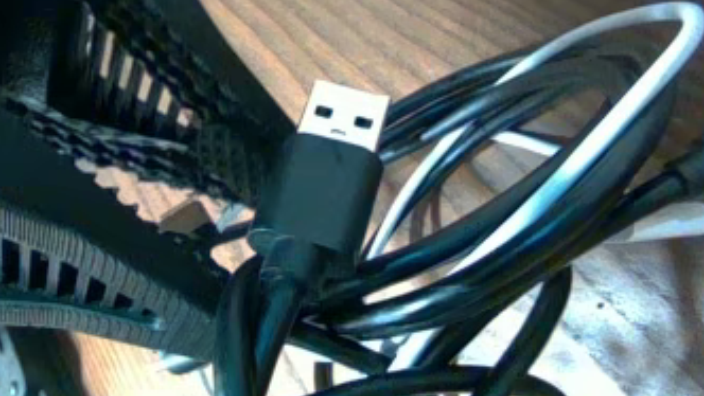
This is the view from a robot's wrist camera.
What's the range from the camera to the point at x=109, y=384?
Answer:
12.9 in
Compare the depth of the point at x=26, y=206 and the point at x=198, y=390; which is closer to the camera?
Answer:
The point at x=26, y=206
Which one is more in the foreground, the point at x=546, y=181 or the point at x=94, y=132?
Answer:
The point at x=546, y=181
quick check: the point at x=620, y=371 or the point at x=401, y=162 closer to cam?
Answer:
The point at x=620, y=371
